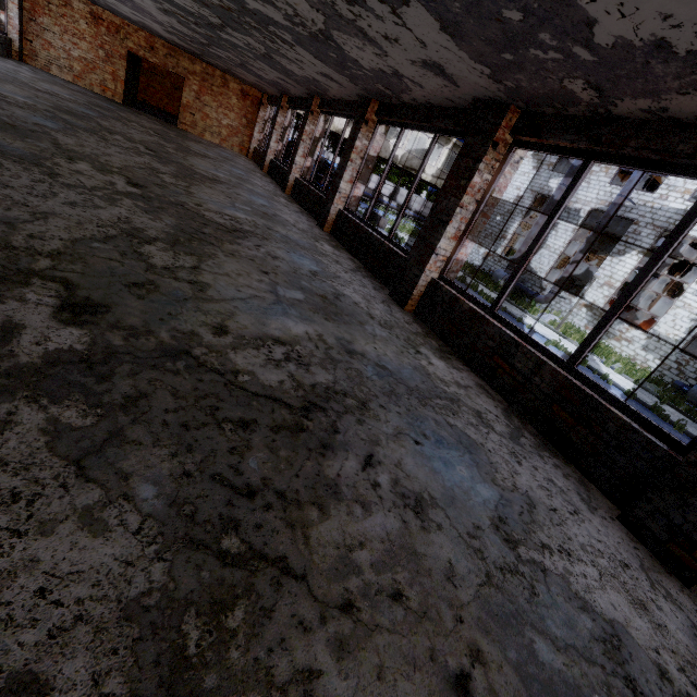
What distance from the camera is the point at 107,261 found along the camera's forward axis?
11.0 ft

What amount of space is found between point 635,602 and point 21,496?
3.55 metres

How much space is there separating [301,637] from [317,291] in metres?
4.17

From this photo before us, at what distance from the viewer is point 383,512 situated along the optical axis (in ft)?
6.94

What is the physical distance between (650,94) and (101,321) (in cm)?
494

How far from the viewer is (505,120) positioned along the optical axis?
478 cm

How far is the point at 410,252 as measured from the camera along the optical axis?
6.10 meters

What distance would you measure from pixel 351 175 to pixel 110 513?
9.01 meters

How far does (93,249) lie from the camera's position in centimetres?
343

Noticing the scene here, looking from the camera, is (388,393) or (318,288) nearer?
(388,393)

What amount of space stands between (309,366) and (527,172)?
30621 millimetres

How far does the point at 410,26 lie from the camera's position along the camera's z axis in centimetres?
390

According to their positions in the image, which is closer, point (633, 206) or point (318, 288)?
point (318, 288)

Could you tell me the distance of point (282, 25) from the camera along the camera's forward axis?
5945mm

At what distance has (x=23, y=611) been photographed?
116 centimetres

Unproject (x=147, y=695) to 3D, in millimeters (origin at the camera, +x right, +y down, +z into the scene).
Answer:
(-640, 1104, 1109)

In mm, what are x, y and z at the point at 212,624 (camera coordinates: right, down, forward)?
(-516, 1051, 1327)

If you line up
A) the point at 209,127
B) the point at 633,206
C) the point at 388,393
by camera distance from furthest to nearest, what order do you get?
1. the point at 633,206
2. the point at 209,127
3. the point at 388,393

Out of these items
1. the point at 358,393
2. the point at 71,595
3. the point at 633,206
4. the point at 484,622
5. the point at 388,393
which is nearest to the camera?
the point at 71,595

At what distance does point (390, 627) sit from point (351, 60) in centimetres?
772

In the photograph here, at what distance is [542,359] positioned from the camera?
4055mm

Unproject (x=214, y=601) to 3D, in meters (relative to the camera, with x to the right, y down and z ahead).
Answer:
(-0.54, 1.01, 1.39)

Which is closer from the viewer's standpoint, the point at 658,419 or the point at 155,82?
the point at 658,419
